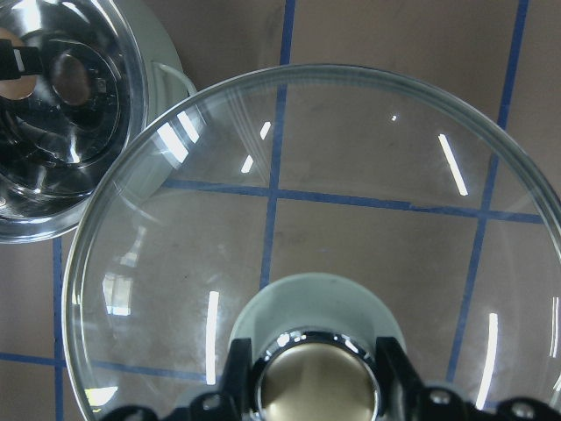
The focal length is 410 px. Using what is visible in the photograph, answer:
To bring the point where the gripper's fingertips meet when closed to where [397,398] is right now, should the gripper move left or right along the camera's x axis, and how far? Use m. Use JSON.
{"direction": "right", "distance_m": 0.024}

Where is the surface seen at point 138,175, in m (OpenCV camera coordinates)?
(-0.075, -0.016, 0.207)

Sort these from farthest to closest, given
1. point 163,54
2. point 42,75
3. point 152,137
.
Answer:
point 42,75, point 163,54, point 152,137

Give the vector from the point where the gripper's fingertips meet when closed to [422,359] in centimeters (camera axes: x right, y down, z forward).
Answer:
(15.2, 12.0, 32.2)

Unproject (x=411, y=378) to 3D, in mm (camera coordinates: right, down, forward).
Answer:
(38, 52, 123)

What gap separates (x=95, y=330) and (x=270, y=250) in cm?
20.4

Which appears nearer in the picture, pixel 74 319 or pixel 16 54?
pixel 74 319

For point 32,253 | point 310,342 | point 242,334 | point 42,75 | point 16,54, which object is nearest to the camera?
point 310,342

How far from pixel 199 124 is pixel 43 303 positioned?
1.323 feet

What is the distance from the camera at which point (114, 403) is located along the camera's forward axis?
210 millimetres

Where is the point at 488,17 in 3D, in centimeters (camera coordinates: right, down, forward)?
(20.7, -19.3, 41.1)

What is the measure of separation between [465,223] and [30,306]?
1.703ft

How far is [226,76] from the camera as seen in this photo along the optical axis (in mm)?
429

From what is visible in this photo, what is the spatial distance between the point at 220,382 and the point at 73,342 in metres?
0.11

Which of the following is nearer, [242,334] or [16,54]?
[242,334]

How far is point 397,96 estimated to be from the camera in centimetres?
18.9

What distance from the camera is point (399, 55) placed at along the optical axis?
420 mm

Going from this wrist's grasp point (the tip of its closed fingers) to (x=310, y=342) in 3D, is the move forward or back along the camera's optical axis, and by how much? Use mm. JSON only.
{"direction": "back", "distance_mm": 28}

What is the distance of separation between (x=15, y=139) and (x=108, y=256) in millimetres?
278

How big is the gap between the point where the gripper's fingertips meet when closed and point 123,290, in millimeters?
117

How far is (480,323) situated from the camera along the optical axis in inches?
17.78

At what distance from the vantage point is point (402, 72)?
424mm

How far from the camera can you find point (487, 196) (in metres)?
0.43

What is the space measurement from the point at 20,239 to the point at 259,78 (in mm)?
261

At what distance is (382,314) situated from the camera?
6.08 inches

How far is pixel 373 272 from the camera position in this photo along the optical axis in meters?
0.47

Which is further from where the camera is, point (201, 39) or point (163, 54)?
point (201, 39)
